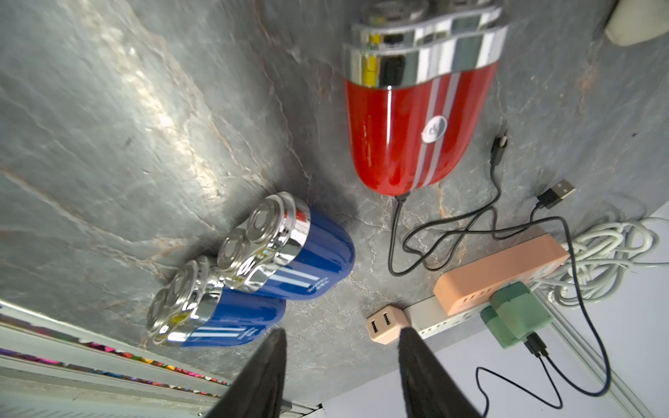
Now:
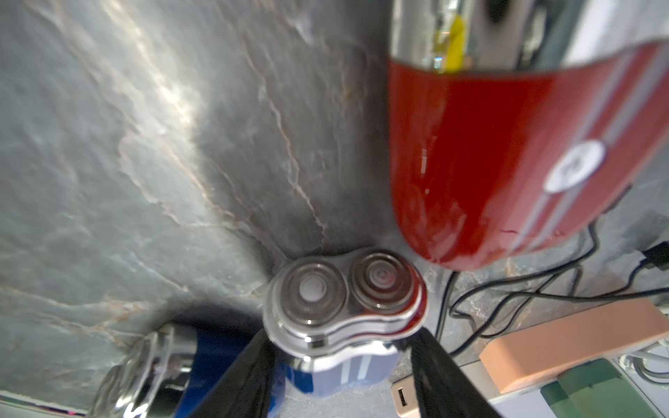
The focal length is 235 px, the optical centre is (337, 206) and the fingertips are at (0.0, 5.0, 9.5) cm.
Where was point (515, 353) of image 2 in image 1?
[456, 281]
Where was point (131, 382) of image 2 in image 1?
[184, 289]
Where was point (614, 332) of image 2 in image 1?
[526, 260]
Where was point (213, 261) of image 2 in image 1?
[234, 205]
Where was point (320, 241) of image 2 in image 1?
[307, 189]
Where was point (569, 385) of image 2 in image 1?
[496, 304]
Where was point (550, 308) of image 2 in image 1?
[481, 246]
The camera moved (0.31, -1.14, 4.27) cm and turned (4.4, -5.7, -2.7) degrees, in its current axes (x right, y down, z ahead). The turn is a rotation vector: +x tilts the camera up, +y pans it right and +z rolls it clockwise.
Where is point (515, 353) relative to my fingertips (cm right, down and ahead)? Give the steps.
In image 1: (456, 281)
Lens distortion: small, but non-square pixels can throw off triangulation
Depth ≈ 20.1 cm
Right of the camera ≈ 15.3 cm
Down from the camera ≈ 11.8 cm
Offset = (right, down, depth) − fingertips = (15.3, 11.8, 20.1) − (0.0, 5.0, 9.5) = (15.3, 6.8, 10.6) cm
Between the fingers? no
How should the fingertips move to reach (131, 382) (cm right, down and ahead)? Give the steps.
In image 1: (184, 289)
Lens distortion: small
With the camera's turn undone = (184, 289) rotated by (-4.4, 5.7, 2.7) degrees = (208, 298)
Disparity in y = 298 − 382 = -84 px
Pixels from centre = 298 − 206 = 92 px
Depth = (focal length × move down − pixels from centre × move ahead) / disparity = (235 × (-1.14) − 92 × 4.27) / (-84) = (-267.9 − 392.84) / (-84) = -660.74 / (-84) = 7.9 cm
Right of the camera ≈ -6.9 cm
Down from the camera ≈ 5.6 cm
Offset = (right, down, depth) − fingertips = (-6.9, 5.6, 7.9) − (0.0, 5.0, 9.5) = (-6.9, 0.6, -1.6) cm
Between the fingers? no
